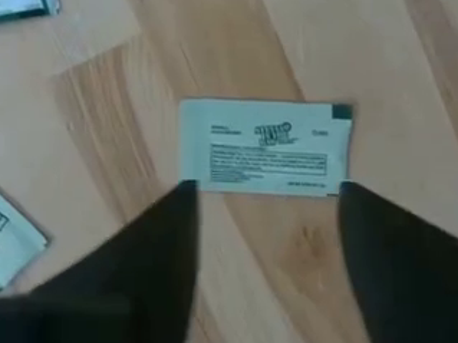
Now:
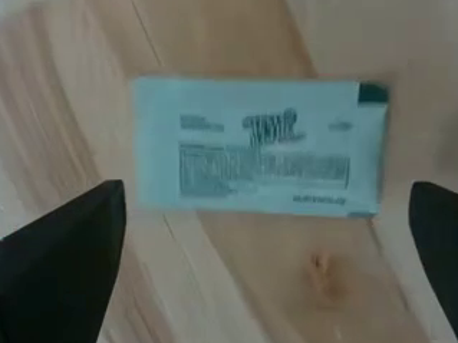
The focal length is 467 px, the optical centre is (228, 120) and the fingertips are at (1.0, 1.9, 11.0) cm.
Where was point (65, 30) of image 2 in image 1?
[135, 66]
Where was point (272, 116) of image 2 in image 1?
[274, 126]
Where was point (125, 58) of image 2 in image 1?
[175, 85]
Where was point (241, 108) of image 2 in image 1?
[253, 120]
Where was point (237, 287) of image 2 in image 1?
[248, 248]
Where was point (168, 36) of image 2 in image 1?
[205, 71]
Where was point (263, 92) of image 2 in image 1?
[268, 110]
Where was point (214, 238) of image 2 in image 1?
[233, 212]
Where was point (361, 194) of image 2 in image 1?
[334, 180]
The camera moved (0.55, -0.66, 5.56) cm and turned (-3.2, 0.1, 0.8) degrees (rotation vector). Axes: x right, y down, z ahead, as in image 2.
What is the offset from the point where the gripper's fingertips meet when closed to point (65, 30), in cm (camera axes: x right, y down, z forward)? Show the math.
Same point in image 1: (135, 66)
Lens distortion: small
With the camera's turn undone = (135, 66) rotated by (3.2, -0.1, -0.8) degrees = (132, 41)
Disparity in x = 132 − 65 = 67 px
Pixels from centre = 132 − 228 = -96 px
Depth = (focal length × move right − pixels from centre × move ahead) ÷ disparity = (467 × 0.55 − (-96) × 5.56) ÷ 67 = (256.85 − (-533.76)) ÷ 67 = 790.61 ÷ 67 = 11.8 cm
Right of the camera = (x − centre x) × depth ÷ focal length = (65 − 228) × 11.8 ÷ 467 = -4.1 cm
Down from the camera = (y − centre y) × depth ÷ focal length = (30 − 120) × 11.8 ÷ 467 = -2.3 cm
Offset = (right, down, depth) − fingertips = (-4.1, -2.3, 11.8) − (1.0, 1.9, 11.0) = (-5.1, -4.2, 0.8) cm
Between the fingers? no
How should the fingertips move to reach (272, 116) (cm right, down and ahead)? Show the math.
Same point in image 1: (274, 126)
Lens distortion: small
With the camera's turn undone = (274, 126) rotated by (3.2, -0.1, -0.8) degrees = (273, 99)
Disparity in y = 99 − 116 = -17 px
Pixels from centre = 99 − 120 = -21 px
Depth = (focal length × move down − pixels from centre × move ahead) ÷ disparity = (467 × (-0.66) − (-21) × 5.56) ÷ (-17) = (-308.22 − (-116.76)) ÷ (-17) = -191.46 ÷ (-17) = 11.3 cm
Right of the camera = (x − centre x) × depth ÷ focal length = (272 − 228) × 11.3 ÷ 467 = 1.1 cm
Down from the camera = (y − centre y) × depth ÷ focal length = (116 − 120) × 11.3 ÷ 467 = -0.1 cm
Offset = (right, down, depth) − fingertips = (1.1, -0.1, 11.3) − (1.0, 1.9, 11.0) = (0.1, -2.0, 0.3) cm
Between the fingers? maybe
